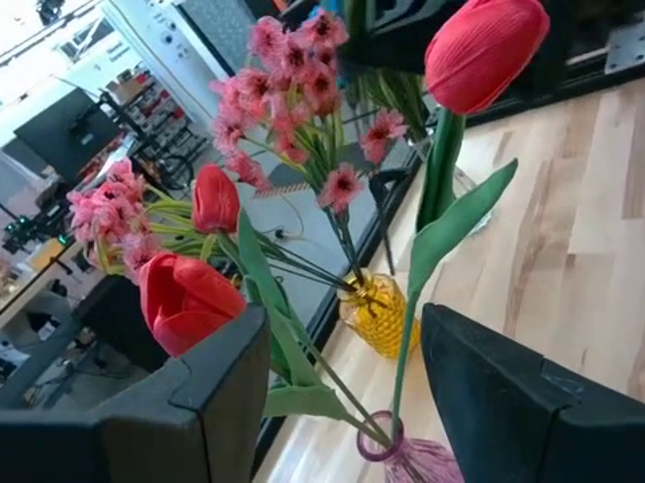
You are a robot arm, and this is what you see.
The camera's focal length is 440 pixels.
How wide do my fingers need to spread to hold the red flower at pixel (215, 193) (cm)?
2.7 centimeters
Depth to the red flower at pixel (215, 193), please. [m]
0.272 meters
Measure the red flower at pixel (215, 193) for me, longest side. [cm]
4.2 centimeters
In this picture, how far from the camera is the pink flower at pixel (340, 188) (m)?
0.292 meters
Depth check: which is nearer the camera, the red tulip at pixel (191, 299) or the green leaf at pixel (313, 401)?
The red tulip
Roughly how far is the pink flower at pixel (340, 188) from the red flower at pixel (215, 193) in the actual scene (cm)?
8.2 centimeters
